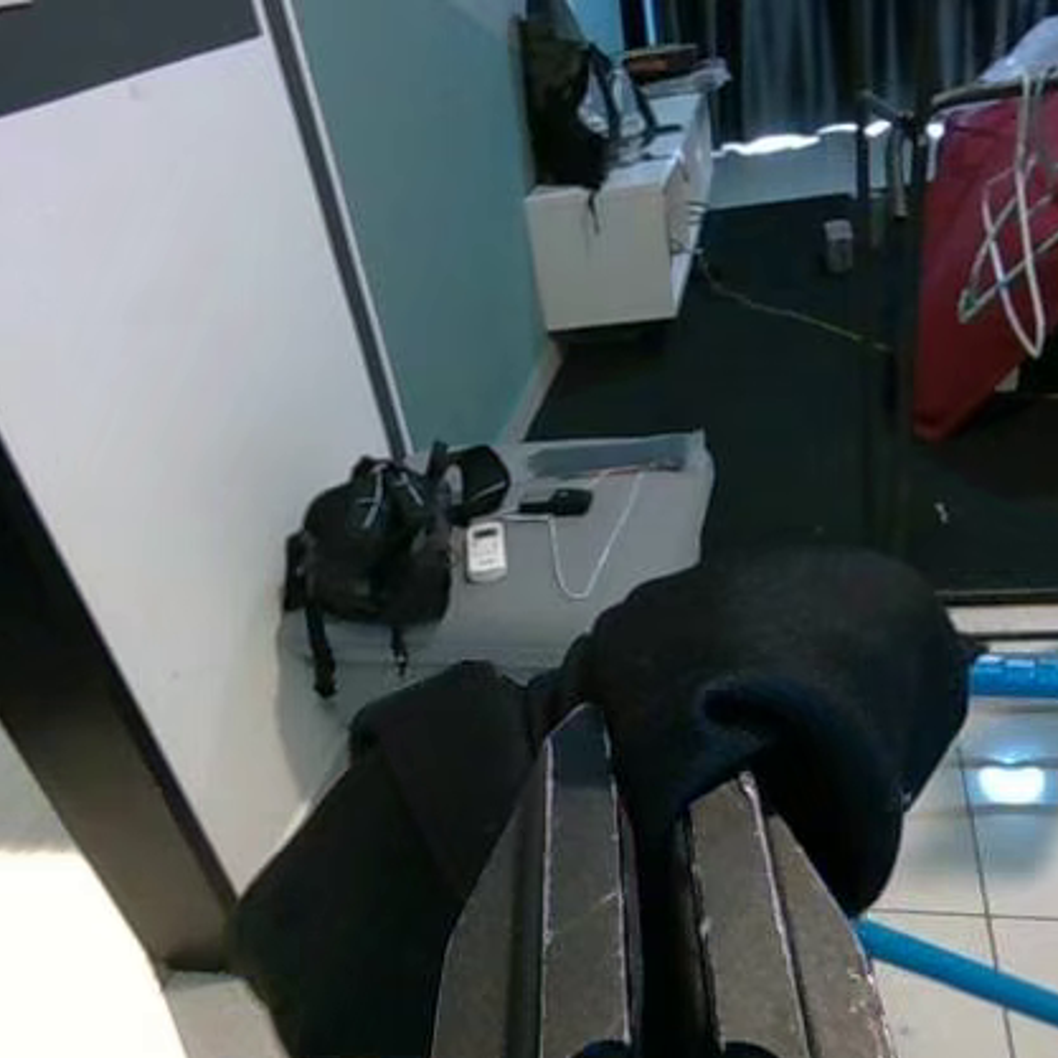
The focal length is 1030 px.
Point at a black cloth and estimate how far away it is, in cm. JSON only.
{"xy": [805, 671], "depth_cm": 9.6}
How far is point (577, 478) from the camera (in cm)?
140.7
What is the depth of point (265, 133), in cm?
129.5
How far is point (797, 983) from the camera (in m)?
0.068
